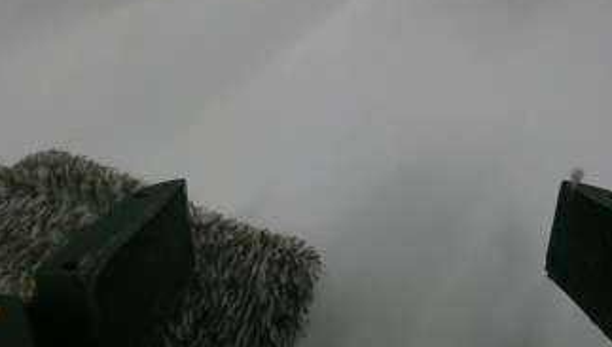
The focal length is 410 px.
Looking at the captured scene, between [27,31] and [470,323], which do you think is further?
[27,31]

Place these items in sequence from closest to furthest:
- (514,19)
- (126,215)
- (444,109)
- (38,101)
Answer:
(126,215) → (444,109) → (514,19) → (38,101)

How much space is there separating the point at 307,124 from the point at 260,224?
0.152 feet

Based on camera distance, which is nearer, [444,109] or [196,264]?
[196,264]

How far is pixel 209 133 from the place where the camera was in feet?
0.566

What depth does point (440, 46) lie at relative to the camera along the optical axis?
0.583 feet

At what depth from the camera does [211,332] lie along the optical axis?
0.340 feet

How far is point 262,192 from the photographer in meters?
0.152

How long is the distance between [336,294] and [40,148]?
14.6cm

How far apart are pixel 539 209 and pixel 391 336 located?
2.49 inches

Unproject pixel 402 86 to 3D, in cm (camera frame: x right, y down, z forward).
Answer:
(4.0, -3.6, 16.8)

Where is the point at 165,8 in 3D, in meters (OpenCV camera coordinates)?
(-0.077, -0.091, 0.232)

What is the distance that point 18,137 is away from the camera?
0.632ft

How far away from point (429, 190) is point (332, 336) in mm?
58

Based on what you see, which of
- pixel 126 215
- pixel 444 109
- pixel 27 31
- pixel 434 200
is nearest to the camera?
pixel 126 215

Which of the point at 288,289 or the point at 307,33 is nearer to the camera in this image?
the point at 288,289

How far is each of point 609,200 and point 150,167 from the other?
15.2 centimetres

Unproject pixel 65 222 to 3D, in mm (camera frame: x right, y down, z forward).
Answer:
(-71, 15, 126)

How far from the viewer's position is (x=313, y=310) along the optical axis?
4.90 inches

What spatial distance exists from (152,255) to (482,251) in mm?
96

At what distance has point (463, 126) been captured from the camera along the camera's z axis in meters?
0.152

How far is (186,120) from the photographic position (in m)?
0.180

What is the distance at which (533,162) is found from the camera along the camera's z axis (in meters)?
0.138
